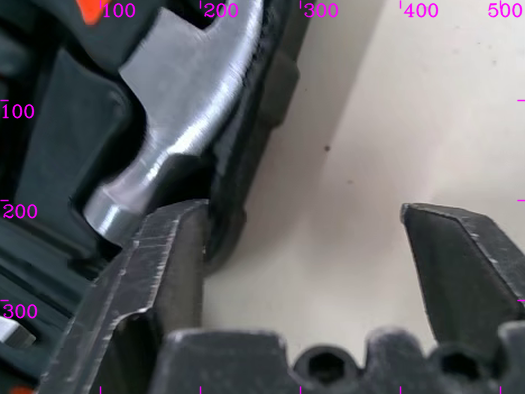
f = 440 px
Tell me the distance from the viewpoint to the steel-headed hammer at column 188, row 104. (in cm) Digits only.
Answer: 12
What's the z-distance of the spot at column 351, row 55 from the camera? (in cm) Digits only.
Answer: 12
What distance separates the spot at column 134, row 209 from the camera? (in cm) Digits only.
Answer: 12
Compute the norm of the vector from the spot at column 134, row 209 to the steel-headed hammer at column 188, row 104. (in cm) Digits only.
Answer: 3
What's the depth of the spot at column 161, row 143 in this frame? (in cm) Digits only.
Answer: 12
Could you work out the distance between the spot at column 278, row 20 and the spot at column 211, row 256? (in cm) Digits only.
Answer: 7
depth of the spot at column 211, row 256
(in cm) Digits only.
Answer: 13
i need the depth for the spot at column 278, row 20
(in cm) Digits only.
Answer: 11
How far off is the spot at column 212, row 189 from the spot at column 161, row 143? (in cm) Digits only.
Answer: 2
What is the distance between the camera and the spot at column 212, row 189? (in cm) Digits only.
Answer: 12
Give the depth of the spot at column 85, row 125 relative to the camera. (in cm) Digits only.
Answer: 13
